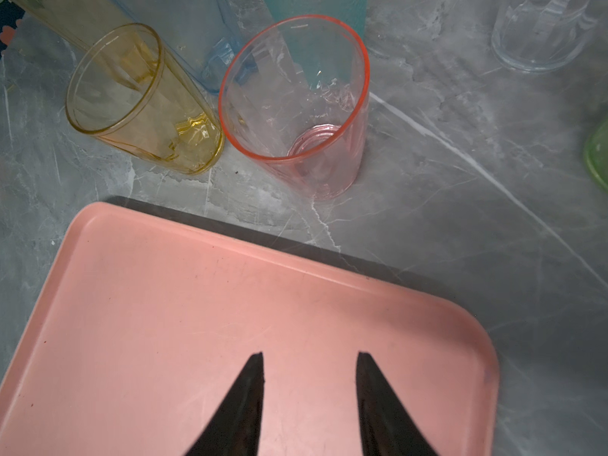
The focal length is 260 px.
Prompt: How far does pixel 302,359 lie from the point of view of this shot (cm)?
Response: Roughly 18.6 centimeters.

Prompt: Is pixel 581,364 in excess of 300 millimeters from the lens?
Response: no

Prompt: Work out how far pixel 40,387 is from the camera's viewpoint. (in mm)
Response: Its depth is about 245 millimeters.

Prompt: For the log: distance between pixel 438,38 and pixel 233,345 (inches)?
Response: Looks like 11.5 inches.

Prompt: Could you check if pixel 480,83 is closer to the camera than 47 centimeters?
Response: yes

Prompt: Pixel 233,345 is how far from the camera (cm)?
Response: Roughly 20.2 centimeters.

